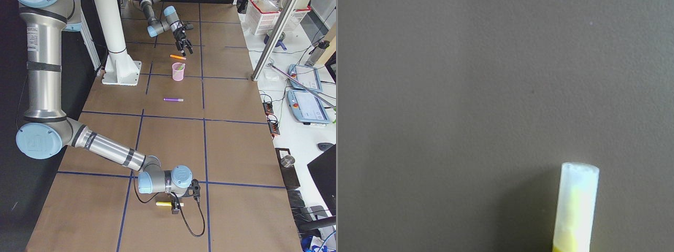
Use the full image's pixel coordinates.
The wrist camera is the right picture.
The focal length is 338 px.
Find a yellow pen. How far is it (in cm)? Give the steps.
Location: (574, 230)
Endpoints: (555, 217), (592, 221)
Span in pixels = sqrt((592 - 555)**2 + (221 - 217)**2) = 37 px
True span ~ 1.6 cm
Distance from the camera = focal length * true span / span in pixels = 338 * 1.6 / 37 = 14.6 cm
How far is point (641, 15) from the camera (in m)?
0.14
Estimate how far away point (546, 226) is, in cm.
15.2
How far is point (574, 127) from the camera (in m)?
0.15
